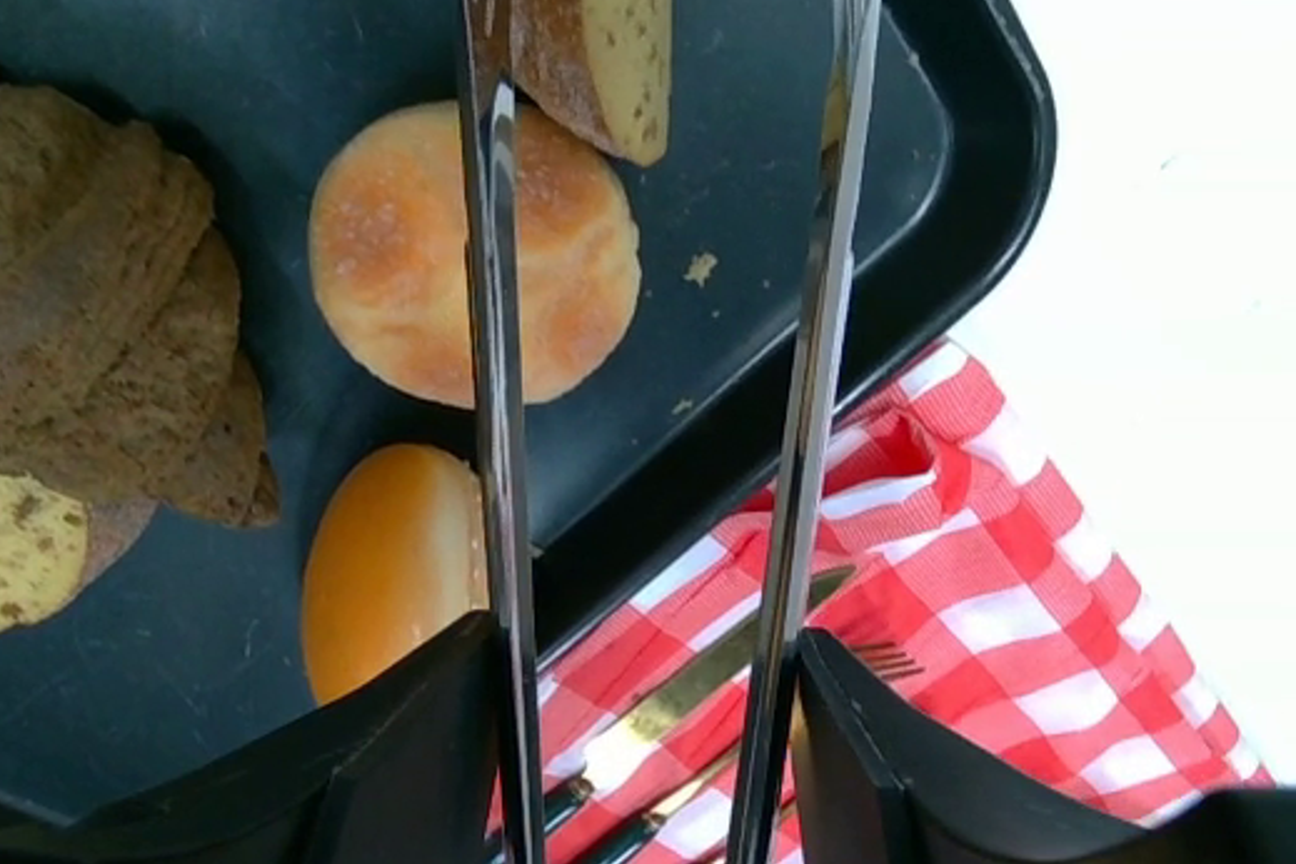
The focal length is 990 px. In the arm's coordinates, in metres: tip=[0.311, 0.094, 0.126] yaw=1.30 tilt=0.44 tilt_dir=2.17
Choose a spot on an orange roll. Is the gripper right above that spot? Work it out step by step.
Orange roll: pixel (388, 573)
Spot straight below the gripper: (546, 407)
Error right in the image ≈ -0.039 m
Error up in the image ≈ -0.031 m
Image right, in the arm's axes = (cos(yaw), sin(yaw)) = (cos(1.30), sin(1.30)) = (0.267, 0.964)
Image up, in the arm's axes = (-sin(yaw), cos(yaw)) = (-0.964, 0.267)
Move = error right × image right + error up × image up = -0.039 × (0.267, 0.964) + (-0.031) × (-0.964, 0.267) = (0.019, -0.046) m
Target = tip + move = (0.311, 0.094) + (0.019, -0.046) = (0.330, 0.048) m
Distance to move = √(0.019² + (-0.046)²) = 0.050 m
Lined up (within 0.02 m)? 0.050 ≥ 0.02, so no
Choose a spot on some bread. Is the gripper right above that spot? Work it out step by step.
Bread: pixel (608, 21)
Spot straight below the gripper: (546, 407)
Error right in the image ≈ 0.010 m
Error up in the image ≈ 0.080 m
Image right, in the arm's axes = (cos(yaw), sin(yaw)) = (cos(1.30), sin(1.30)) = (0.267, 0.964)
Image up, in the arm's axes = (-sin(yaw), cos(yaw)) = (-0.964, 0.267)
Move = error right × image right + error up × image up = 0.010 × (0.267, 0.964) + 0.080 × (-0.964, 0.267) = (-0.074, 0.031) m
Target = tip + move = (0.311, 0.094) + (-0.074, 0.031) = (0.237, 0.125) m
Distance to move = √((-0.074)² + 0.031²) = 0.080 m
Lined up (within 0.02 m)? 0.080 ≥ 0.02, so no
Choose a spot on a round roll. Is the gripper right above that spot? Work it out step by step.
Round roll: pixel (400, 250)
Spot straight below the gripper: (546, 407)
Error right in the image ≈ -0.026 m
Error up in the image ≈ 0.039 m
Image right, in the arm's axes = (cos(yaw), sin(yaw)) = (cos(1.30), sin(1.30)) = (0.267, 0.964)
Image up, in the arm's axes = (-sin(yaw), cos(yaw)) = (-0.964, 0.267)
Move = error right × image right + error up × image up = -0.026 × (0.267, 0.964) + 0.039 × (-0.964, 0.267) = (-0.045, -0.015) m
Target = tip + move = (0.311, 0.094) + (-0.045, -0.015) = (0.266, 0.079) m
Distance to move = √((-0.045)² + (-0.015)²) = 0.047 m
Lined up (within 0.02 m)? 0.047 ≥ 0.02, so no
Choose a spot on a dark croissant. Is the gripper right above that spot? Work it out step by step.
Dark croissant: pixel (58, 320)
Spot straight below the gripper: (546, 407)
Error right in the image ≈ -0.080 m
Error up in the image ≈ 0.039 m
Image right, in the arm's axes = (cos(yaw), sin(yaw)) = (cos(1.30), sin(1.30)) = (0.267, 0.964)
Image up, in the arm's axes = (-sin(yaw), cos(yaw)) = (-0.964, 0.267)
Move = error right × image right + error up × image up = -0.080 × (0.267, 0.964) + 0.039 × (-0.964, 0.267) = (-0.059, -0.067) m
Target = tip + move = (0.311, 0.094) + (-0.059, -0.067) = (0.252, 0.027) m
Distance to move = √((-0.059)² + (-0.067)²) = 0.089 m
Lined up (within 0.02 m)? 0.089 ≥ 0.02, so no
